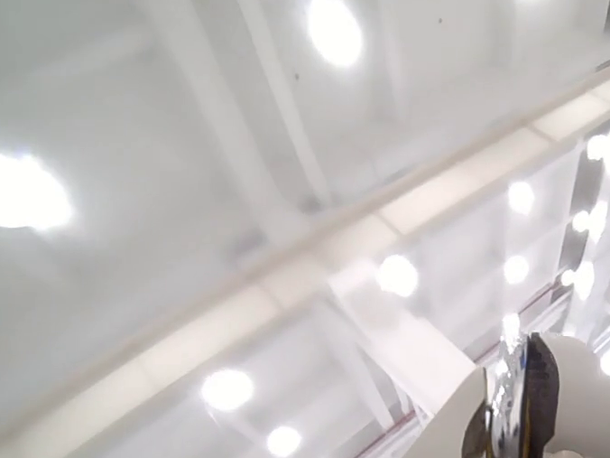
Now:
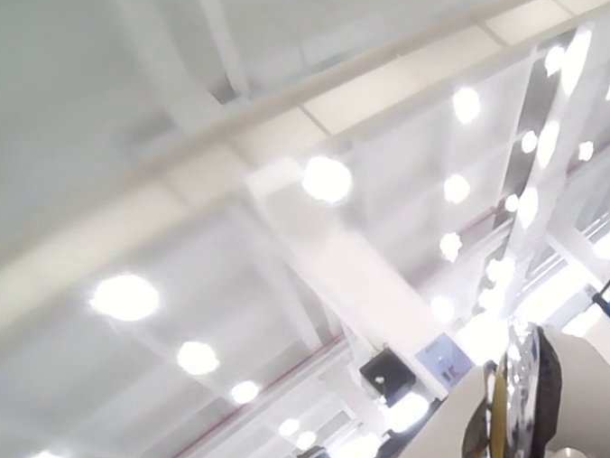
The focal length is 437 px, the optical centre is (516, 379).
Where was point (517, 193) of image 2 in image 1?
[573, 268]
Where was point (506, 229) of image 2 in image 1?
[564, 302]
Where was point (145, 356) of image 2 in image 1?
[239, 441]
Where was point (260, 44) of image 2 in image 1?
[340, 165]
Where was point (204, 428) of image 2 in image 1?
out of view
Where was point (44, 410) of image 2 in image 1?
out of view
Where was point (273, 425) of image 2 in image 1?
out of view
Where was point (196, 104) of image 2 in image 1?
[285, 218]
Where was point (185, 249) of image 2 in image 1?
[276, 343]
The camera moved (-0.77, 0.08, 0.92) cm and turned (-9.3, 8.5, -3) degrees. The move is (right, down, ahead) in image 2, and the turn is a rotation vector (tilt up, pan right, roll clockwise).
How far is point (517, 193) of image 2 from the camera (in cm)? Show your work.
Same point in image 1: (573, 268)
Lens distortion: small
With the camera's turn undone = (573, 268) rotated by (9.3, -8.5, 3) degrees = (517, 192)
Shift in y = 192 - 193 = -1 px, too small to triangulate
Estimated depth ~ 495.7 cm
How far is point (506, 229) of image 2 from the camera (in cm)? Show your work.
Same point in image 1: (564, 302)
Lens distortion: small
With the camera's turn undone = (564, 302) rotated by (9.3, -8.5, 3) degrees = (506, 228)
Shift in y = 228 - 229 = -1 px, too small to triangulate
Estimated depth ~ 519.2 cm
